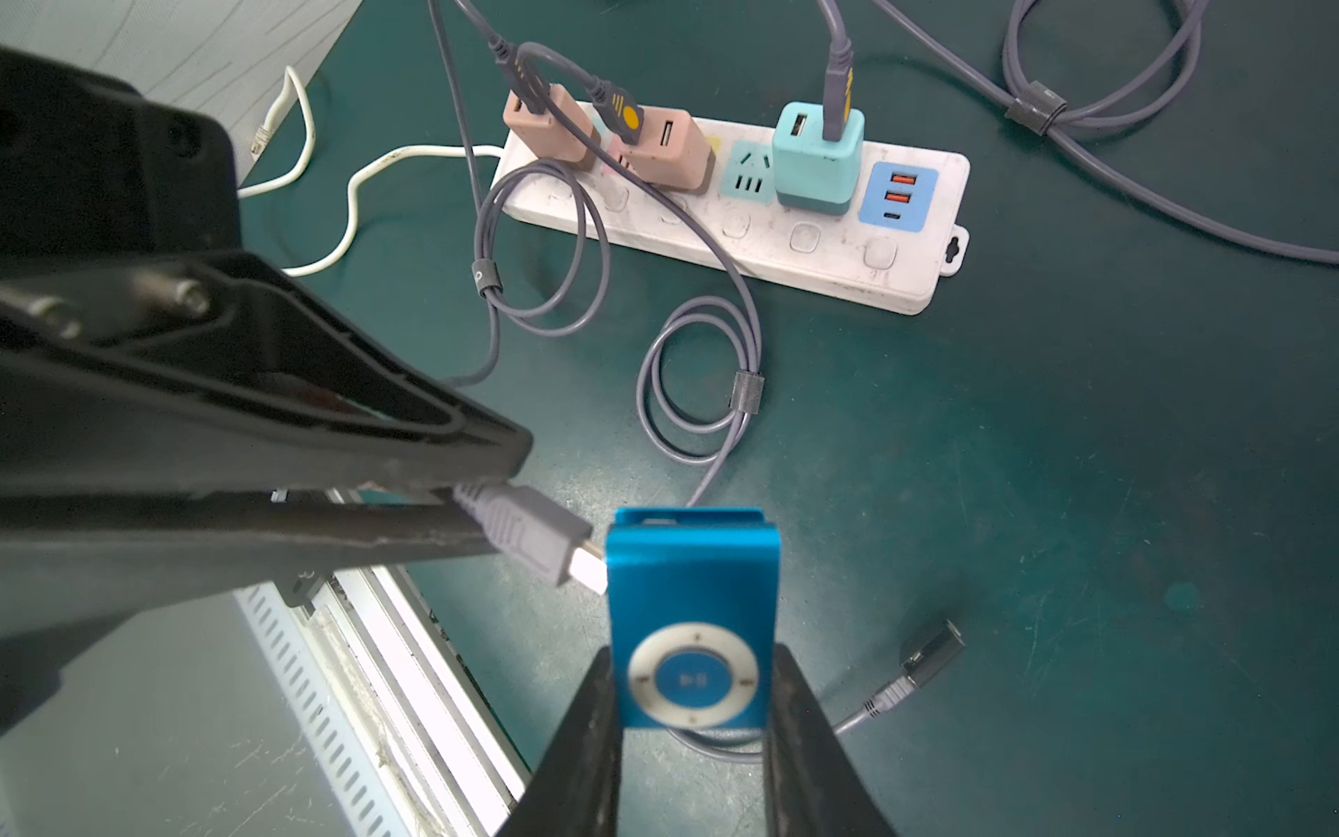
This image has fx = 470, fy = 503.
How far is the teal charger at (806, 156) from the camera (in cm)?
22.7
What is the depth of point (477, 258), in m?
0.353
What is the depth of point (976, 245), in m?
0.272
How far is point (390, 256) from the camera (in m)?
0.404
